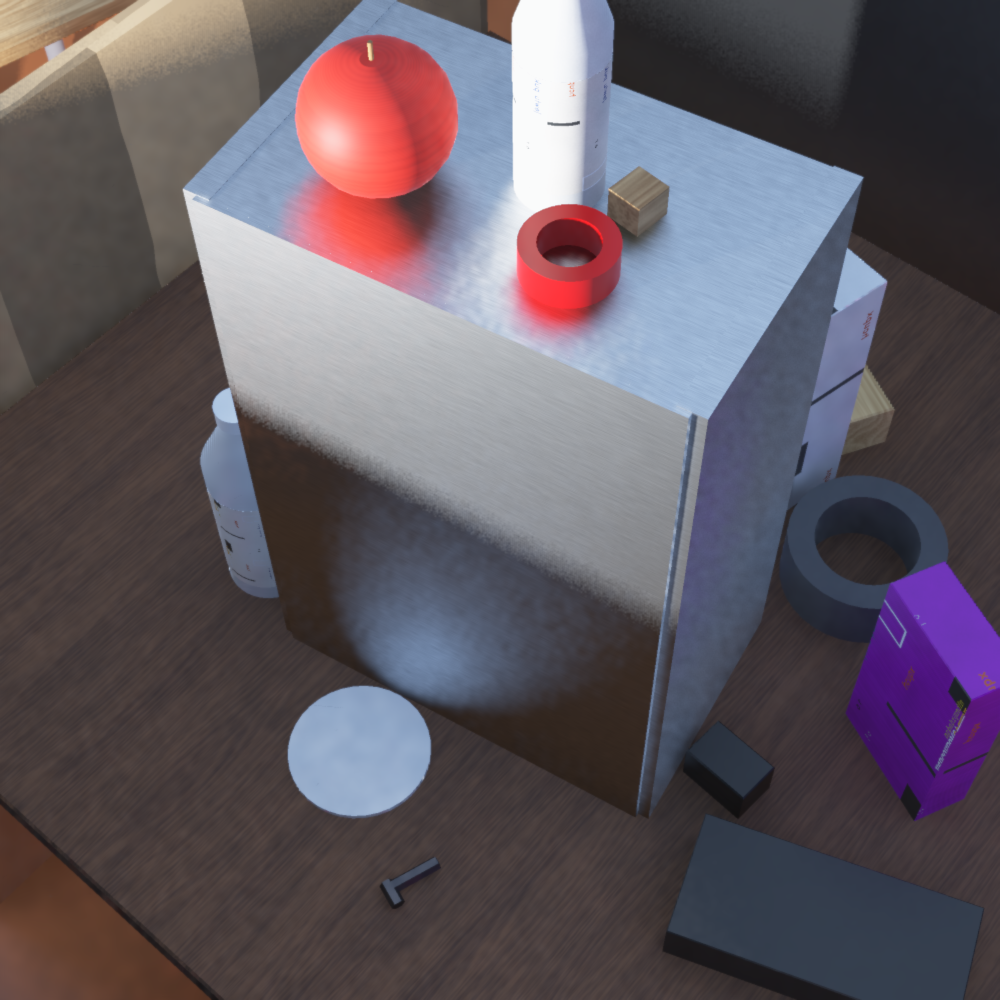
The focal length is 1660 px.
- What's the distance from my viewpoint to the block near [638, 201]?
(a) 32 inches
(b) 13 inches
(c) 9 inches
(d) 21 inches
- a
- What's the camera depth reading for point [427, 273]?
(a) 70 inches
(b) 32 inches
(c) 15 inches
- b
- In this picture, how far from the camera is the coaster near [359, 752]?
(a) 71 inches
(b) 45 inches
- b
- Need depth of point [791, 945] from the camera.
(a) 41 inches
(b) 15 inches
(c) 25 inches
(d) 9 inches
- a
- I need to know: is point [779, 559] nearer the camera than the box near [817, 922] is?
(a) Yes
(b) No
- b
